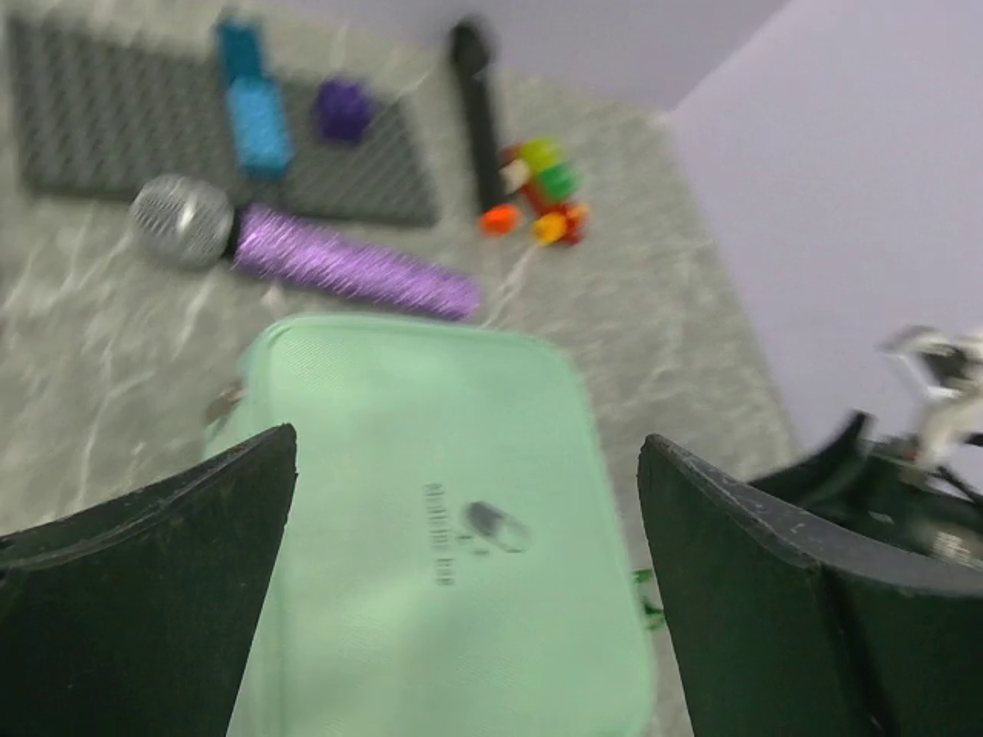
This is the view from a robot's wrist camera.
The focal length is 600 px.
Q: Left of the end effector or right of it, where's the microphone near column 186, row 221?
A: Left.
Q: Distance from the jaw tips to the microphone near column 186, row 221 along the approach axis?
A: Approximately 8.4 in.
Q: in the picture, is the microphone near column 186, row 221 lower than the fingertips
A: No.
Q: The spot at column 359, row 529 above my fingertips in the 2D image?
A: No.
